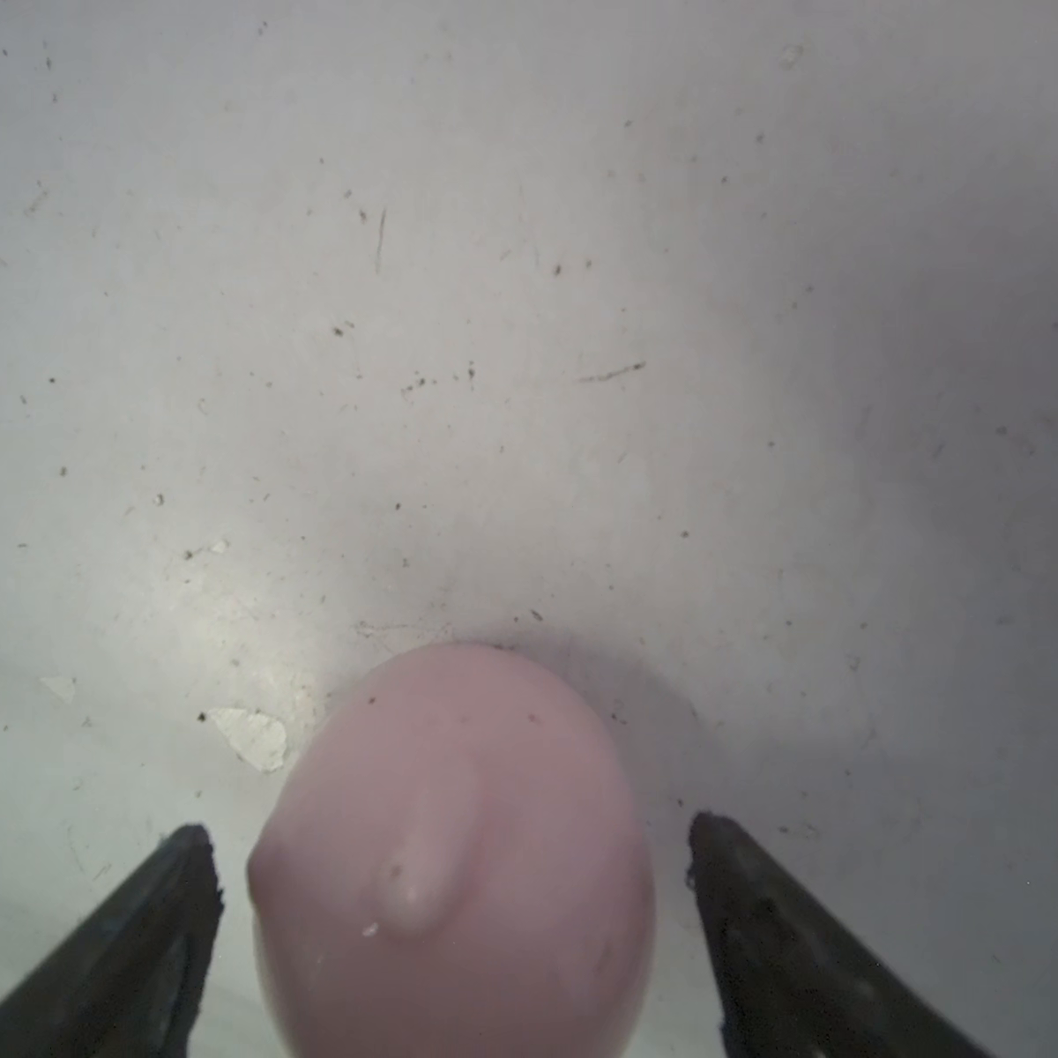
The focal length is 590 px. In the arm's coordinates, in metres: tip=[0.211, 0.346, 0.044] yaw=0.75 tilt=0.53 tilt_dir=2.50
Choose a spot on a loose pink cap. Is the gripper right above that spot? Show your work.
Loose pink cap: at (449, 861)
Going straight down, the gripper lands at: (452, 855)
Error right in the image ≈ 0.002 m
Error up in the image ≈ 0.009 m
Image right, in the arm's axes = (cos(yaw), sin(yaw)) = (cos(0.75), sin(0.75)) = (0.732, 0.682)
Image up, in the arm's axes = (-sin(yaw), cos(yaw)) = (-0.682, 0.732)
Move = error right × image right + error up × image up = 0.002 × (0.732, 0.682) + 0.009 × (-0.682, 0.732) = (-0.005, 0.008) m
New position = tip + move = (0.211, 0.346) + (-0.005, 0.008) = (0.206, 0.354) m
Length of the move = √((-0.005)² + 0.008²) = 0.009 m
Lined up (within 0.02 m)? 0.009 < 0.02, so yes
